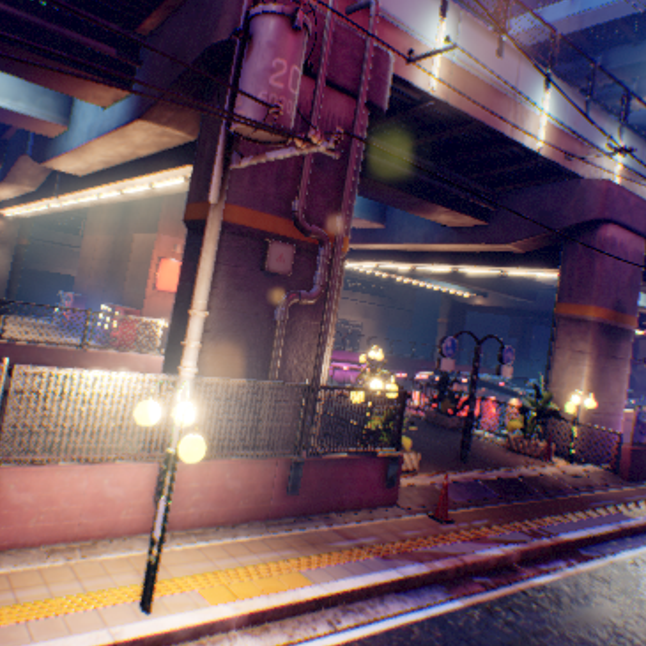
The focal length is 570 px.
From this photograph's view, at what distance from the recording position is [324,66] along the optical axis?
10.5m

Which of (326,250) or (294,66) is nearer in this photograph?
(294,66)

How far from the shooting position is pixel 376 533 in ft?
32.1

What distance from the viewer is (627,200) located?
19.3 meters

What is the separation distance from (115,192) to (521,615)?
1621cm

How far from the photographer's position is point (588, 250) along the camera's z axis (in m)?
19.0

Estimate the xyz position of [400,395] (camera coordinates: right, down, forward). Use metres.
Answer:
(1.45, 1.30, 10.97)

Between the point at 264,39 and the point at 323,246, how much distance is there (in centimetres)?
476

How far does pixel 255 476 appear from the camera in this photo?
9167 mm

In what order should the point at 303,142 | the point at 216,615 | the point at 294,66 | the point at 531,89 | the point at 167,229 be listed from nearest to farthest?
the point at 303,142
the point at 216,615
the point at 294,66
the point at 531,89
the point at 167,229

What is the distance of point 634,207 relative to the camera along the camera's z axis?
19.6m

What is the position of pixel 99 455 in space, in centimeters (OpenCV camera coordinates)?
(-286, 166, 736)

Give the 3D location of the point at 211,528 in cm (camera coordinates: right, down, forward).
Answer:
(-166, 297, 866)

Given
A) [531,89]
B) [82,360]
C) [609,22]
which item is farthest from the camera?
[609,22]

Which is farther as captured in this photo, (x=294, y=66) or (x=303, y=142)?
(x=294, y=66)

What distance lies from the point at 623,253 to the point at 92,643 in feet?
63.9

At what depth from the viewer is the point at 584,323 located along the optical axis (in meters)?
19.1

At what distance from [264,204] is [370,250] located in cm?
1837

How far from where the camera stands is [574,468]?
55.8ft

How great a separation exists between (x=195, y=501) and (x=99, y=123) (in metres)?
10.5

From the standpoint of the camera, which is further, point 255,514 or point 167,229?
point 167,229

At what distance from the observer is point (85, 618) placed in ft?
19.7

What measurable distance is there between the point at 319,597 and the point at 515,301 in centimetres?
5270
